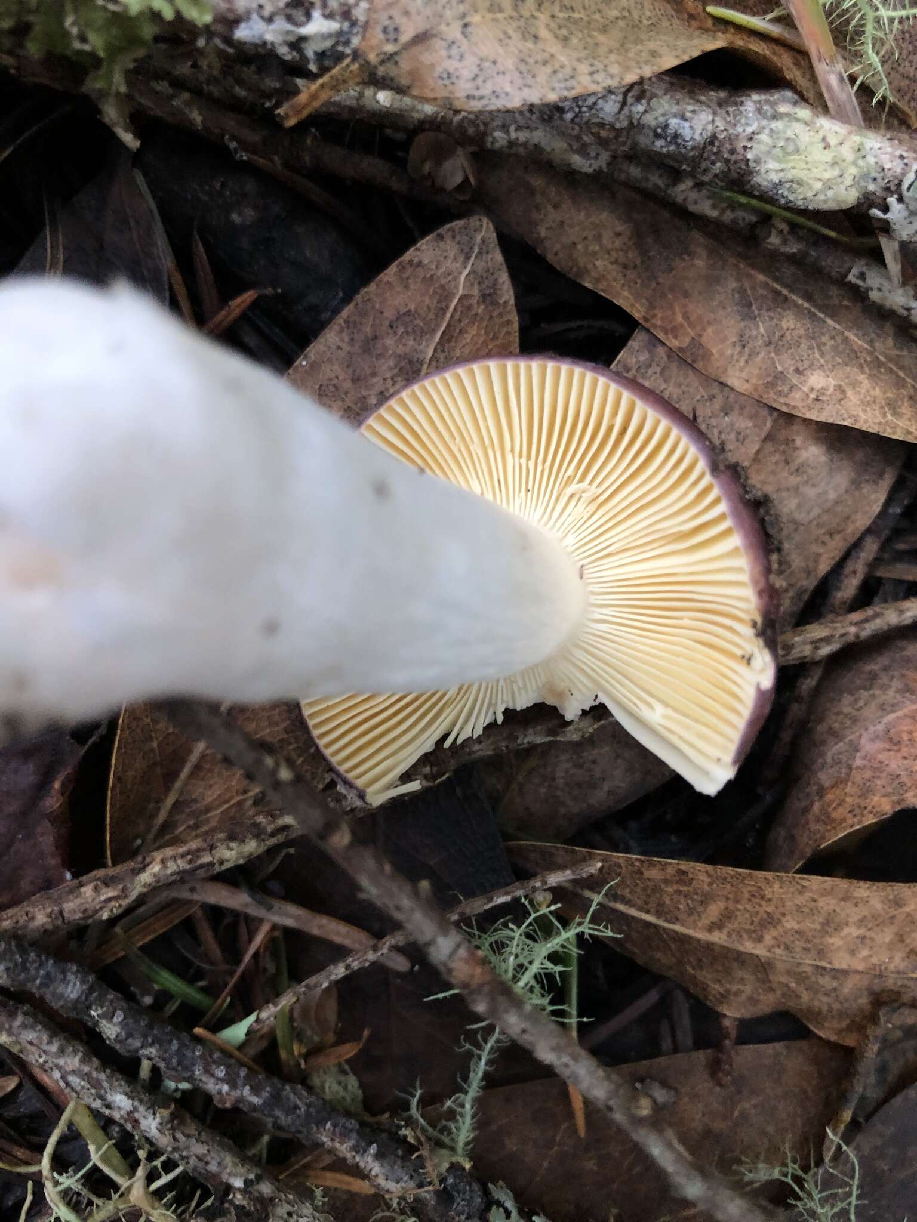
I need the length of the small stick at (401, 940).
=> approximately 53 millimetres
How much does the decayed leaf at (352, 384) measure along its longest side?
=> approximately 104 millimetres
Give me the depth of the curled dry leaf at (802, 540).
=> approximately 174 millimetres
